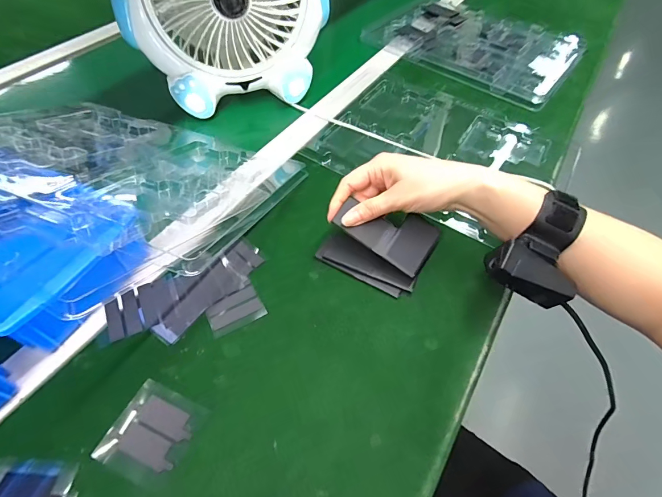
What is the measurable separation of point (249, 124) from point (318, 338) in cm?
38.2

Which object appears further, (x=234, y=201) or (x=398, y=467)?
(x=234, y=201)

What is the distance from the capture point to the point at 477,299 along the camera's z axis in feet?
1.202

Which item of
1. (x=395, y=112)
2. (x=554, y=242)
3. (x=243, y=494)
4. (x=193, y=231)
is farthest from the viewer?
(x=395, y=112)

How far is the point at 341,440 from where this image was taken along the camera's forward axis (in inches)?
11.35

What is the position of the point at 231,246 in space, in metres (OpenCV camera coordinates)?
(-0.106, -0.002, 0.399)

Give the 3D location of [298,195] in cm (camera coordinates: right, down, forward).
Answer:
(-3.9, -6.4, 44.4)

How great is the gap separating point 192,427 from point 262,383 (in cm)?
6.0

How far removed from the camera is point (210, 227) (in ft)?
1.324

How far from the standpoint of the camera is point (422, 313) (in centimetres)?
35.2

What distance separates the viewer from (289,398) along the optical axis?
1.013ft

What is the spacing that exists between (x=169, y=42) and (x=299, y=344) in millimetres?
394

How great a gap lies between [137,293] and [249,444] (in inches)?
7.03

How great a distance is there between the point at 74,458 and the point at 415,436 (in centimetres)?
25.3

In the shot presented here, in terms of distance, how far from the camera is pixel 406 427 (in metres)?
0.292

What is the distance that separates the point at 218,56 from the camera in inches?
18.95

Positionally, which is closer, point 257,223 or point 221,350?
point 221,350

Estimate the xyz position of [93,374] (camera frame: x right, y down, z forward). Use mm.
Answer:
(-198, 104, 316)

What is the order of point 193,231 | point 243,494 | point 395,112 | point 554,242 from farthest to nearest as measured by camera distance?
1. point 395,112
2. point 193,231
3. point 554,242
4. point 243,494

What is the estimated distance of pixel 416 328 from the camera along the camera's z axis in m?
0.343

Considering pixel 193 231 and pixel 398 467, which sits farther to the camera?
pixel 193 231

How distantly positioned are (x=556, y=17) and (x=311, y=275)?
86.2 cm

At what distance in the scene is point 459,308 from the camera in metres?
0.357
